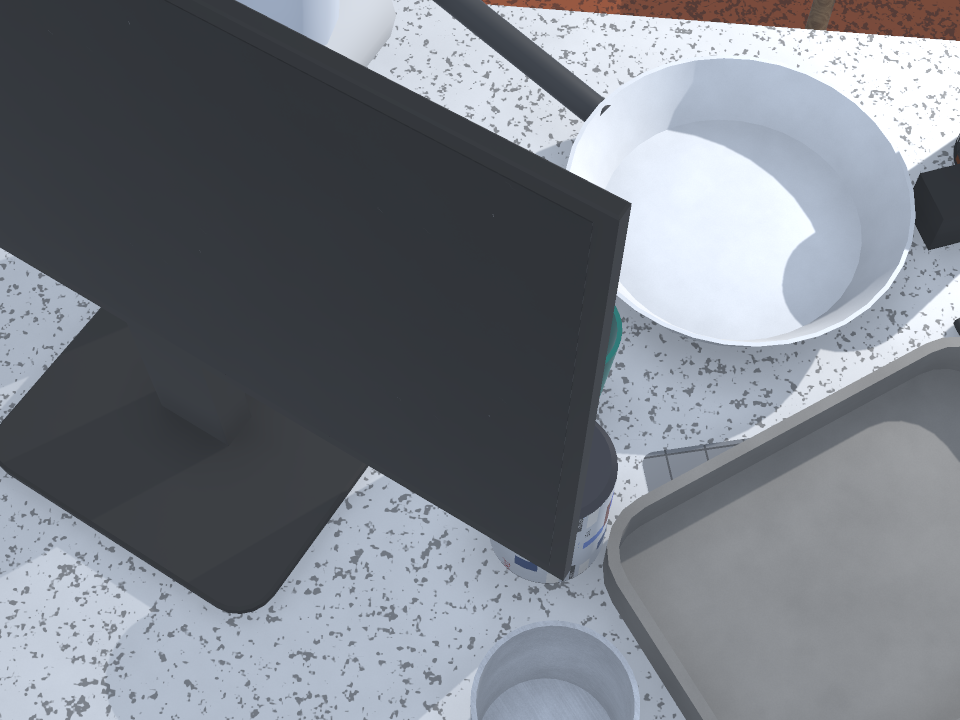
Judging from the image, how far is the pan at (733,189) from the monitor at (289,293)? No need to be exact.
I'd say 486mm.
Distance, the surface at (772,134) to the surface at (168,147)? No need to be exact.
Roughly 587mm in a straight line.
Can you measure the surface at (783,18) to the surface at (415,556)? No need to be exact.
It comes to 1525mm.
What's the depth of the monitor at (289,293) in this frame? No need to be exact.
Maybe 673mm.
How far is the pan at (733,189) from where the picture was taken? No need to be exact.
About 1066mm.
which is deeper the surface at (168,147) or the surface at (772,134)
The surface at (772,134), by depth.
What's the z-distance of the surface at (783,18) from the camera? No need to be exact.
Roughly 2231mm.
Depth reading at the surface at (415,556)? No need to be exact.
Its depth is about 939mm.
